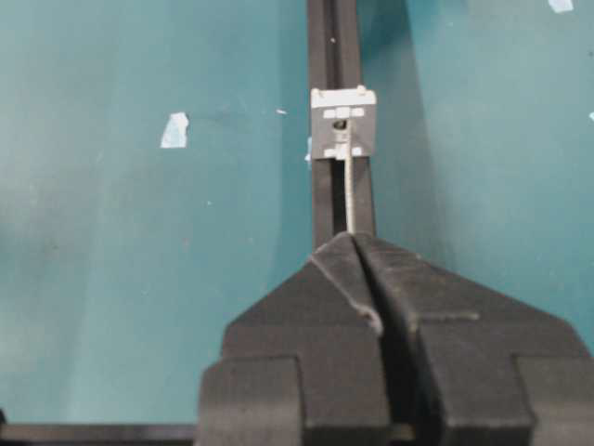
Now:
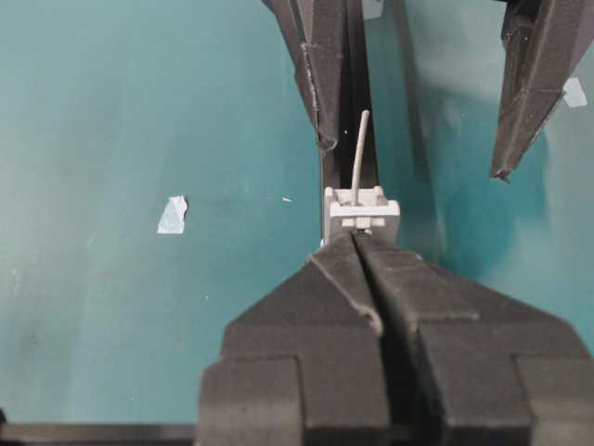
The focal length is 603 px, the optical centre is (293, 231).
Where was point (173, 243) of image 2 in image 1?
[175, 159]
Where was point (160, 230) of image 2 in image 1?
[162, 145]
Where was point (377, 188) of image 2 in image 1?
[360, 87]
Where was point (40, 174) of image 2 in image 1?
[47, 98]
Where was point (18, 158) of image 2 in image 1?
[25, 85]
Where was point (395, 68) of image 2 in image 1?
out of view
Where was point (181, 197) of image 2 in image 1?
[182, 114]
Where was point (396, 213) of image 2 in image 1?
[374, 101]
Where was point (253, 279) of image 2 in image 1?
[252, 186]
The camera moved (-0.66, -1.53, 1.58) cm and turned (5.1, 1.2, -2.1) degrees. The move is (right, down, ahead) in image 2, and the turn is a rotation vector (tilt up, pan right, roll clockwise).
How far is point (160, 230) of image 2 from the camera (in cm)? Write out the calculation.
In image 1: (162, 145)
Lens distortion: small
With the camera's turn undone = (162, 145) rotated by (-5.1, -1.2, 2.1) degrees = (152, 194)
Shift in y = 194 - 230 = -36 px
Pixels from centre = 194 - 231 = -37 px
Depth = (focal length * move down - pixels from centre * move ahead) / shift = (603 * (-1.53) - (-37) * 1.58) / (-36) = (-922.59 - (-58.46)) / (-36) = -864.13 / (-36) = 24.0 cm
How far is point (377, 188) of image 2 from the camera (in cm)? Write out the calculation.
In image 1: (360, 87)
Lens distortion: small
With the camera's turn undone = (360, 87) rotated by (-5.1, -1.2, 2.1) degrees = (350, 145)
Shift in y = 145 - 188 = -43 px
Pixels from centre = 145 - 231 = -86 px
Depth = (focal length * move down - pixels from centre * move ahead) / shift = (603 * (-1.53) - (-86) * 1.58) / (-43) = (-922.59 - (-135.88)) / (-43) = -786.71 / (-43) = 18.3 cm
